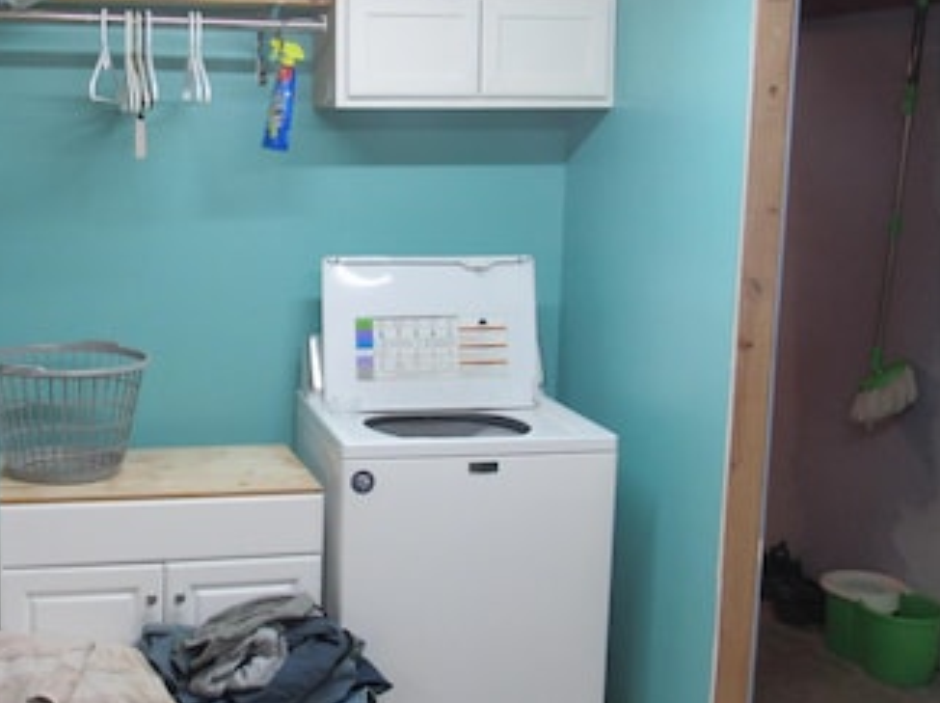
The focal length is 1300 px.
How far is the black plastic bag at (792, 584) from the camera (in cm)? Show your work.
Endpoints: (763, 552), (820, 627)
Actual size ≈ 31.4 cm
Size in pixels = √((820 − 763)² + (627 − 552)²) = 94 px
Distance = focal length × actual size ÷ size in pixels = 1300 × 31.4 ÷ 94 = 434.3 cm
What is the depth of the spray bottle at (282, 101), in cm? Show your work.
Endpoints: (287, 37), (279, 152)
Actual size ≈ 29.0 cm
Size in pixels = √((287 − 279)² + (152 − 37)²) = 115 px
Distance = focal length × actual size ÷ size in pixels = 1300 × 29.0 ÷ 115 = 327.8 cm
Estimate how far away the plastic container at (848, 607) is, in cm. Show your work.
Endpoints: (859, 569), (859, 660)
Actual size ≈ 28.1 cm
Size in pixels = 660 − 569 = 91 px
Distance = focal length × actual size ÷ size in pixels = 1300 × 28.1 ÷ 91 = 401.4 cm
